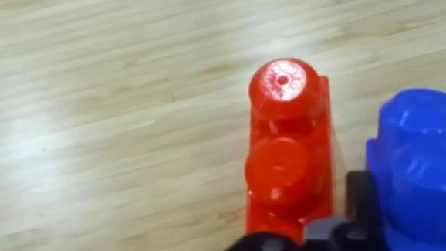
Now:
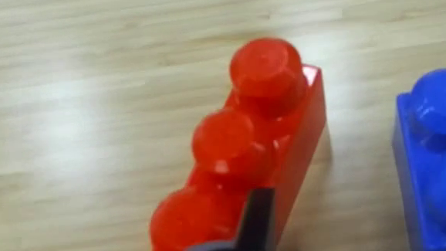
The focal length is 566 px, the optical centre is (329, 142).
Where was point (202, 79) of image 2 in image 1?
[212, 111]
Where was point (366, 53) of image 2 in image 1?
[372, 68]
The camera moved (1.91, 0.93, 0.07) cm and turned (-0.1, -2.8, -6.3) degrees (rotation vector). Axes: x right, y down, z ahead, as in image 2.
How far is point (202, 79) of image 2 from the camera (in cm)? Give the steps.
In image 1: (212, 111)
Lens distortion: small
Without the rotation = (212, 111) rotated by (0.1, 2.8, 6.3) degrees = (245, 99)
Shift in x = 245 - 202 = 43 px
Pixels from centre = 245 - 329 = -84 px
Depth = (focal length · move right - pixels from centre · move ahead) / shift = (566 · 1.91 - (-84) · 0.07) / 43 = (1081.06 - (-5.88)) / 43 = 1086.94 / 43 = 25.3 cm
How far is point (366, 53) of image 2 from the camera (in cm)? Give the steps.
In image 1: (372, 68)
Lens distortion: small
Without the rotation = (372, 68) rotated by (0.1, 2.8, 6.3) degrees = (408, 73)
Shift in x = 408 - 366 = 42 px
Pixels from centre = 408 - 329 = 79 px
Depth = (focal length · move right - pixels from centre · move ahead) / shift = (566 · 1.91 - 79 · 0.07) / 42 = (1081.06 - 5.53) / 42 = 1075.53 / 42 = 25.6 cm
